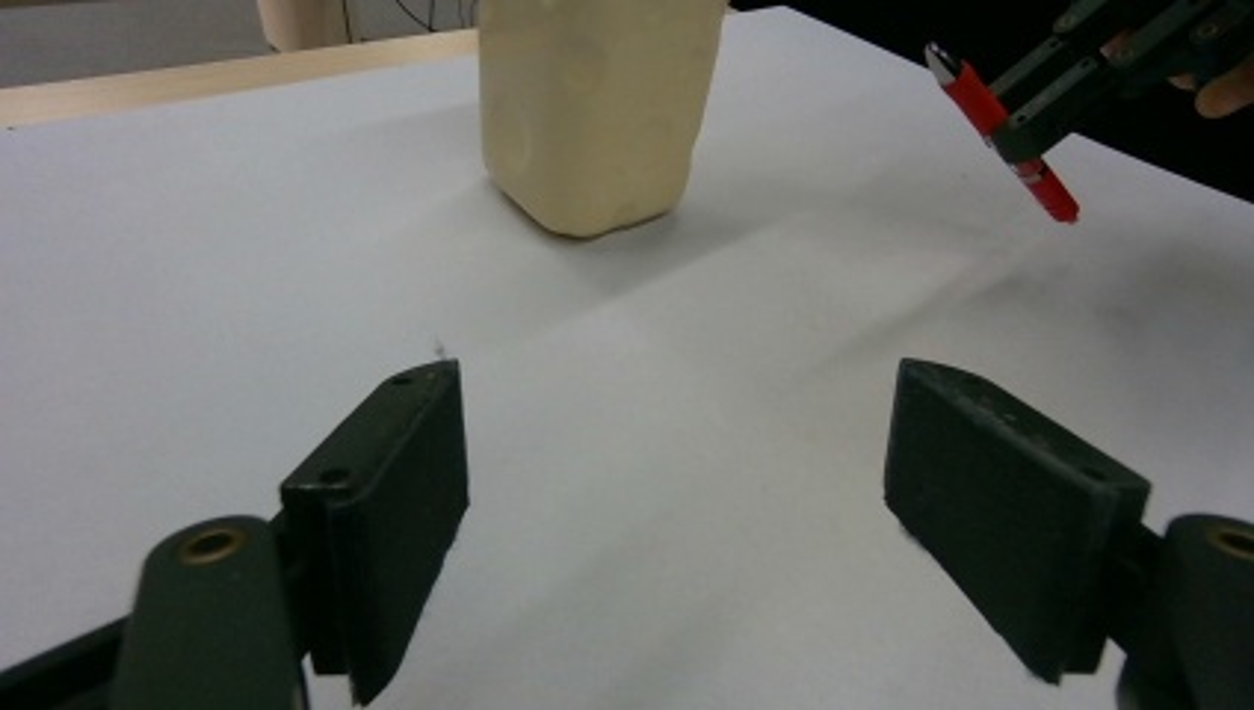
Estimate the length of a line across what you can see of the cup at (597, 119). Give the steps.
Physical size ≈ 9.9 cm
Edges: (483, 119), (702, 119)
Apparent size = 702 − 483 = 219 px
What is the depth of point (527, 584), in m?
0.183
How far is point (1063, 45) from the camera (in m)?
0.263
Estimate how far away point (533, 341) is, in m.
0.253
